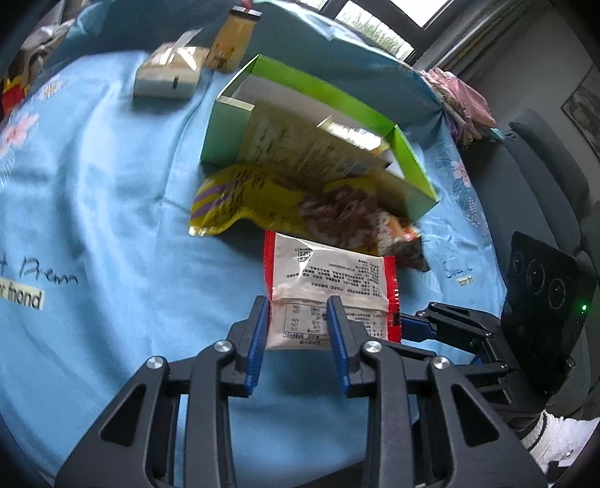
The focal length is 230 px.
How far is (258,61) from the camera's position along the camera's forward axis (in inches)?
10.26

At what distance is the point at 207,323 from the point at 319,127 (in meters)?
0.162

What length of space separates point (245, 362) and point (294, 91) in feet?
1.225

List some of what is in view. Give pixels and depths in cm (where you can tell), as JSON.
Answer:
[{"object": "yellow pouch", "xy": [270, 202], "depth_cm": 18.0}, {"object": "blue cloth", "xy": [112, 207], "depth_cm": 13.1}, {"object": "green box", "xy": [337, 94], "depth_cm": 31.2}, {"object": "yellow bottle", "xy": [234, 36]}, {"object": "tan bag", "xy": [311, 146], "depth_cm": 17.6}, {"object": "pale packet", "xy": [168, 73], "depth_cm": 19.2}]

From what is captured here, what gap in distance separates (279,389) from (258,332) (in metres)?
0.068

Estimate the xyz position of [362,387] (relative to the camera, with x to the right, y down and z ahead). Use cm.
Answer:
(2.1, 4.8, 6.5)

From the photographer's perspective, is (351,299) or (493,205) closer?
(351,299)

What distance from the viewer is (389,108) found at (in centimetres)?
55.6

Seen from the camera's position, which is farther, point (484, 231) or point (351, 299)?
point (484, 231)

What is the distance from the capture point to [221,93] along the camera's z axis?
0.506 feet

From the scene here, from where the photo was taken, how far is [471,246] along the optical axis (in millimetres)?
473

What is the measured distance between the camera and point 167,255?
0.471 ft

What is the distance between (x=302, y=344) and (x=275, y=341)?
1.5 centimetres

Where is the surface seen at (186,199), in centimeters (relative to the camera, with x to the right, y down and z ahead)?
(-9.7, -3.9, 17.5)

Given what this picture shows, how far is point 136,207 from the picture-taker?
145mm

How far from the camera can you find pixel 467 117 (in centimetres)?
58.3

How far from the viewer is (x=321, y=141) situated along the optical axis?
0.561 feet

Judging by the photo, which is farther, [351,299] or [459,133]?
[459,133]
